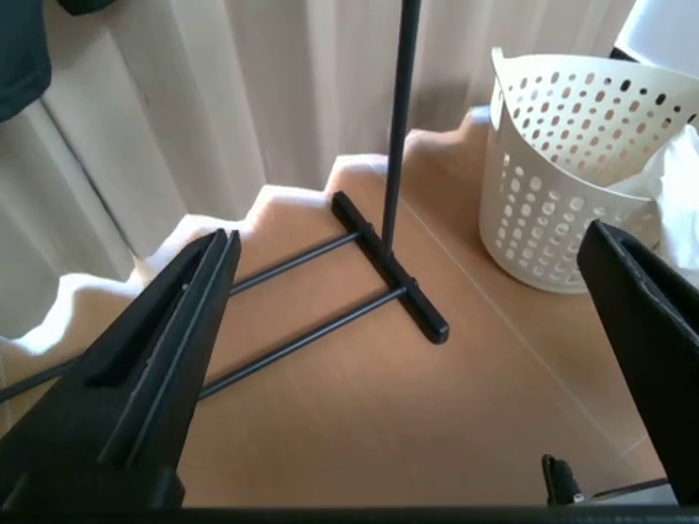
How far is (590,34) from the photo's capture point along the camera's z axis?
1.25 meters

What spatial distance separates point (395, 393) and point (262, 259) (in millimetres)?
393

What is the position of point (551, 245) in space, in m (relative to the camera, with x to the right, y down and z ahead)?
(0.354, -0.030, 0.829)

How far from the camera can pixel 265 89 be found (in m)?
0.89

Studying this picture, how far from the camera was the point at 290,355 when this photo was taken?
2.902 feet

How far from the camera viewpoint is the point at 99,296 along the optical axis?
3.153 ft

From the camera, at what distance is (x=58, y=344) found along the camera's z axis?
0.90 metres

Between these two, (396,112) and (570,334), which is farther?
(570,334)

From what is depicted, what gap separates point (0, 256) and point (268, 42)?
1.865 ft

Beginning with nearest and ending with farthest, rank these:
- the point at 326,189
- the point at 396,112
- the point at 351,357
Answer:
the point at 396,112 < the point at 351,357 < the point at 326,189

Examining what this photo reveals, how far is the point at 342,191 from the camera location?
113.0 cm

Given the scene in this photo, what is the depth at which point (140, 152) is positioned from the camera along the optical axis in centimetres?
84.3

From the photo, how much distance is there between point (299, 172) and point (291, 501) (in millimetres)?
655

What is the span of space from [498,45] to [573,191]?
560mm

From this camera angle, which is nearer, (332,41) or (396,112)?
(396,112)

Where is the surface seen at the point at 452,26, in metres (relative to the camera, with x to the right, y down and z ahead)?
(0.217, -0.498, 1.003)

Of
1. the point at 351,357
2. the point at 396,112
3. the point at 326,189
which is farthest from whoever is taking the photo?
the point at 326,189

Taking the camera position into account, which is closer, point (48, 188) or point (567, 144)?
point (48, 188)

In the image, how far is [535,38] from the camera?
1160mm

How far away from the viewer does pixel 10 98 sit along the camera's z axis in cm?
34.2

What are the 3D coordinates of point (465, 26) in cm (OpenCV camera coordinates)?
(24.7, -50.4, 101.4)

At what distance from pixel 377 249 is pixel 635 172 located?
0.57 m

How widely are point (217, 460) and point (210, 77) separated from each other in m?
0.62
